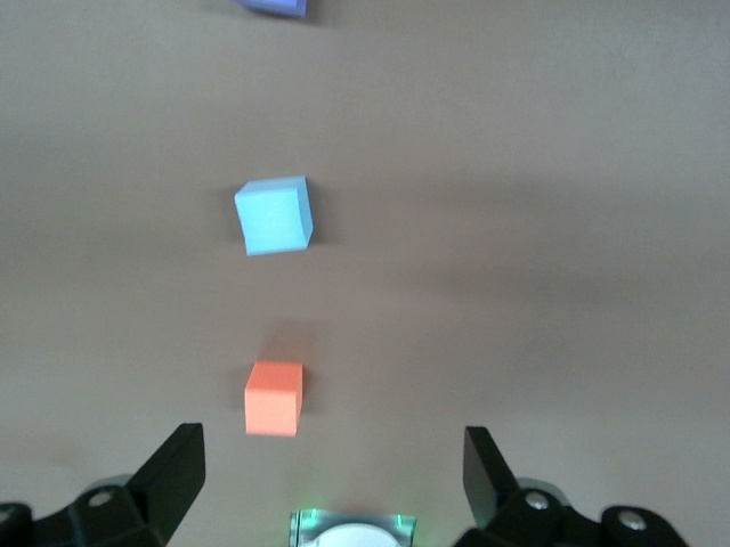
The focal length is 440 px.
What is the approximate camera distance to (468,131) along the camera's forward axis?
0.452m

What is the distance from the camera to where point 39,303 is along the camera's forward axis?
0.523 m

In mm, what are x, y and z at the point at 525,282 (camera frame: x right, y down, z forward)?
(185, 8, 520)

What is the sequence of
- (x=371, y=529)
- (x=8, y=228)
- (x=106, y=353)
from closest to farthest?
(x=8, y=228)
(x=106, y=353)
(x=371, y=529)

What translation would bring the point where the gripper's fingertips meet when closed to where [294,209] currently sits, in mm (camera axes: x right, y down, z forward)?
(-58, -122, 254)

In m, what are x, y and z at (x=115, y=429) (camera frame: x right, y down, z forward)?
(-0.346, 0.211, 0.601)

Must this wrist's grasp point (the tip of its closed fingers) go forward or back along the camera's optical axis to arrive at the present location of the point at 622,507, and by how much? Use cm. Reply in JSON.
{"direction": "back", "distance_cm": 6.3}

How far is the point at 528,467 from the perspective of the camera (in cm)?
63.6

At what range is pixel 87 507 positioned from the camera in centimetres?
10.2

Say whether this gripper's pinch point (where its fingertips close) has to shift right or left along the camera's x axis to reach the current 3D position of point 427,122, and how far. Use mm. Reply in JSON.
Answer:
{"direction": "right", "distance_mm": 71}

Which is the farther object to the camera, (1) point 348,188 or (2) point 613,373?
(2) point 613,373

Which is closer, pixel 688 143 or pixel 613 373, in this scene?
pixel 688 143

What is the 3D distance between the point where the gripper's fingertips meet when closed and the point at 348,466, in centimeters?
51.7

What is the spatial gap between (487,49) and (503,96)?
47 millimetres

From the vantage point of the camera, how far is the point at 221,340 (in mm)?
547

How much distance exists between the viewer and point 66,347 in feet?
1.797

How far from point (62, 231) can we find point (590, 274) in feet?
1.988

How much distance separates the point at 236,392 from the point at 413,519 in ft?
1.131

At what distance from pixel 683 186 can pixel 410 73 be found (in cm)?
32.3

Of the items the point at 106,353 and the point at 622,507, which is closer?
the point at 622,507

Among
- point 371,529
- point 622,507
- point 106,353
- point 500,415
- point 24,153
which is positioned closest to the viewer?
point 622,507

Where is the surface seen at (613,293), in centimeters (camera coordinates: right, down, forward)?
(29.4, 2.2, 52.6)

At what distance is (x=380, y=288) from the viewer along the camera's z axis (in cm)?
52.1

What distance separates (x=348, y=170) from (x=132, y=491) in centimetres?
39.4

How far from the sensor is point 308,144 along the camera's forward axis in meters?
0.456

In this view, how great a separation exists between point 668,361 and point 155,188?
2.159 feet

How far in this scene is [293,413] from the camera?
1.711 feet
